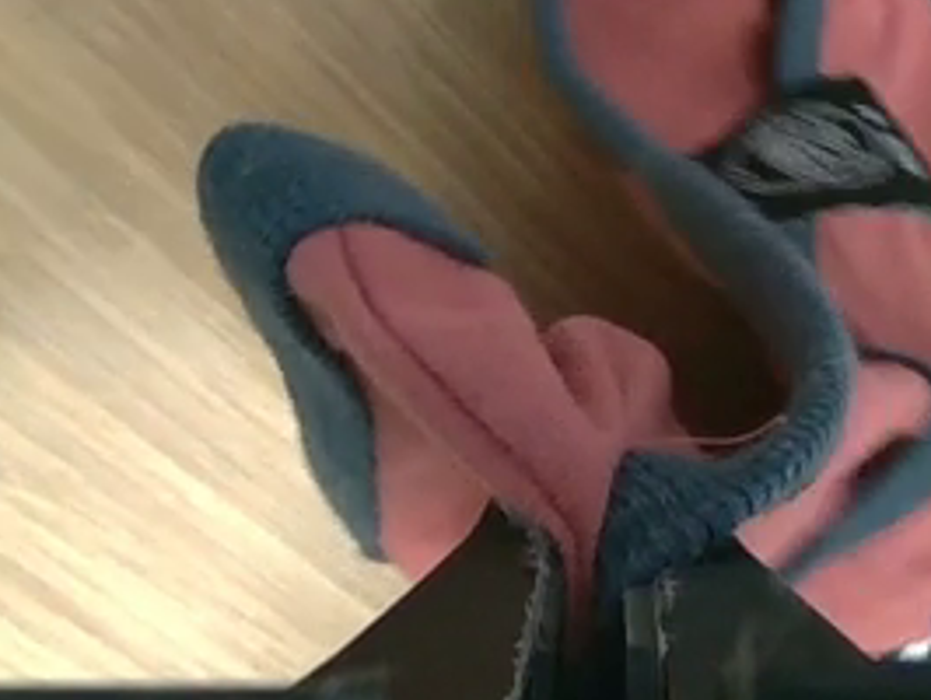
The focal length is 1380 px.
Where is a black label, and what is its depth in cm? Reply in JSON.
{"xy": [824, 148], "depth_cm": 28.8}
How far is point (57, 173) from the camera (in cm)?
23.3
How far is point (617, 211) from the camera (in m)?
0.286
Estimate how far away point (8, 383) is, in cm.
23.7
